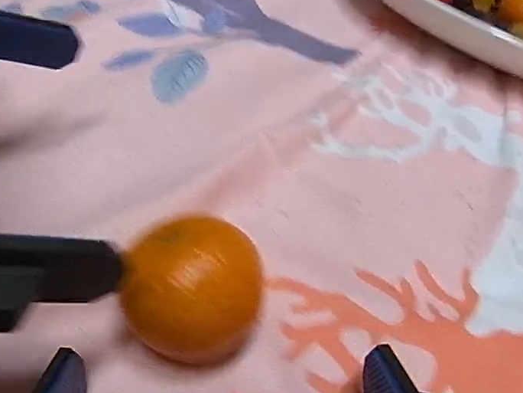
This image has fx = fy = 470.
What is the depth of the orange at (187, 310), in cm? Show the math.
Real size ≈ 4.0 cm
Endpoints: (183, 364), (197, 214)
Apparent size = √((197 − 183)² + (364 − 214)²) = 151 px
Depth = focal length × real size / apparent size = 470 × 4.0 / 151 = 12.5 cm
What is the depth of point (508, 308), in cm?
14.1
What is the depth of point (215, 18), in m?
0.26
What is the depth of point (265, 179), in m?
0.18
